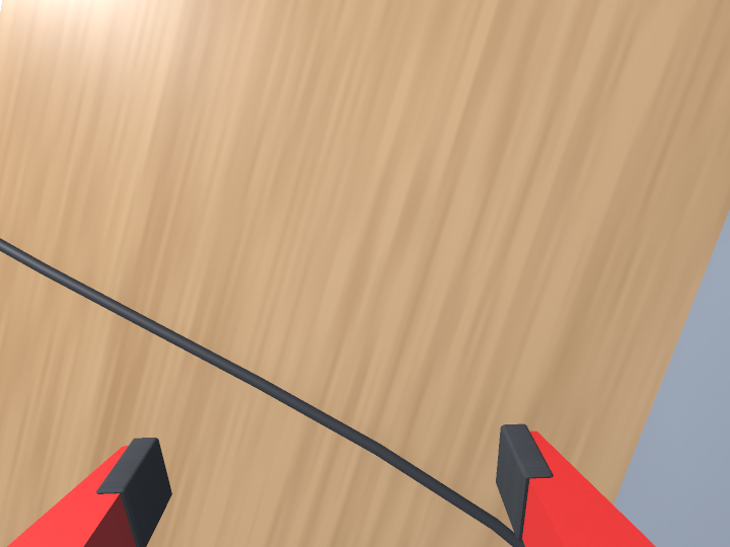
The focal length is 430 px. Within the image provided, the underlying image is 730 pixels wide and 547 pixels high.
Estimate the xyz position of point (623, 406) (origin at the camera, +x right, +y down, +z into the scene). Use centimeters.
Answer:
(6.7, 3.5, 11.1)

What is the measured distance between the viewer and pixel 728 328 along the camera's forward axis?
0.352ft

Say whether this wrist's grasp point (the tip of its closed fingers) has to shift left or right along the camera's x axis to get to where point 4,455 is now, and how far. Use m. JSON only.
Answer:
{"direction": "left", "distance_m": 0.104}

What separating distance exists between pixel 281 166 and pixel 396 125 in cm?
3.3

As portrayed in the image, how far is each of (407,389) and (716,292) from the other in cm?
8.2

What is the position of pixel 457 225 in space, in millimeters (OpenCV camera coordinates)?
(24, -13, 113)

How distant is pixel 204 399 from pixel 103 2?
0.115m

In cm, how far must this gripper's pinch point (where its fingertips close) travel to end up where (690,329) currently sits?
9.6

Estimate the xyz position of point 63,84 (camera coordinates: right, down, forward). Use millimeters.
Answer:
(-86, -54, 122)

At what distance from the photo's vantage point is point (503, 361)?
114 mm

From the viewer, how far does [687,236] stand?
106mm

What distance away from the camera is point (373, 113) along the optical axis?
11.3 cm

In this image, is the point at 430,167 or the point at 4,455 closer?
the point at 430,167

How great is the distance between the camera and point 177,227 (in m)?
0.122

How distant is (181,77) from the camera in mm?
118

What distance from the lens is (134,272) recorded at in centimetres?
12.4

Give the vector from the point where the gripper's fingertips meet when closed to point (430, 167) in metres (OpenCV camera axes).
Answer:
(0.025, -0.074, 0.006)

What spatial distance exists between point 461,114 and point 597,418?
0.087 metres

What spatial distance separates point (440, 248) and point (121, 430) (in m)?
0.108

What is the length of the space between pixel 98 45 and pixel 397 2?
84 millimetres

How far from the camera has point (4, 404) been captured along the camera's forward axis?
0.434ft

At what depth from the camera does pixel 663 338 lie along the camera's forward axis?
0.357ft

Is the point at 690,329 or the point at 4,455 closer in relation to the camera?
the point at 690,329
